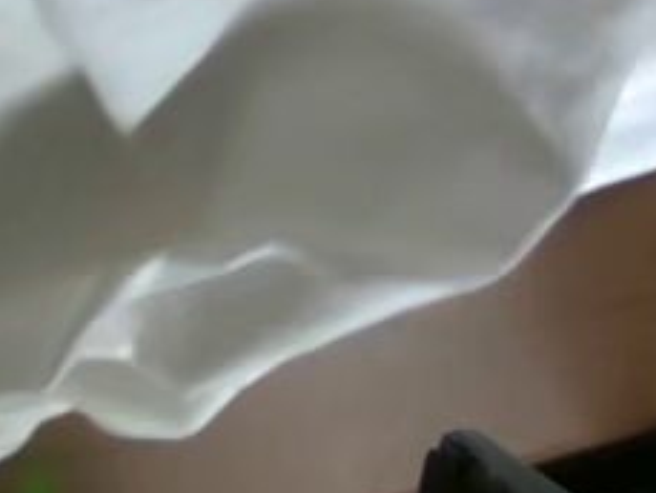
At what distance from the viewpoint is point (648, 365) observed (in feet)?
1.11

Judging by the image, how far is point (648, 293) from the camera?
11.51 inches

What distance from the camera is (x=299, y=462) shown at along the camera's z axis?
319mm

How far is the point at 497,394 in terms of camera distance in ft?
1.05

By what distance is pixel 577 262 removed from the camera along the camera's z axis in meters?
0.26

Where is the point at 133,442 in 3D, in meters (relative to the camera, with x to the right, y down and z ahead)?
(-0.057, 0.056, 0.269)

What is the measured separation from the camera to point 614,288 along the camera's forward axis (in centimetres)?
28.1

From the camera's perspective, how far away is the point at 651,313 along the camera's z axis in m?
0.30

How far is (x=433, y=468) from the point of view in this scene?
101 mm

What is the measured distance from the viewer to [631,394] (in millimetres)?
358
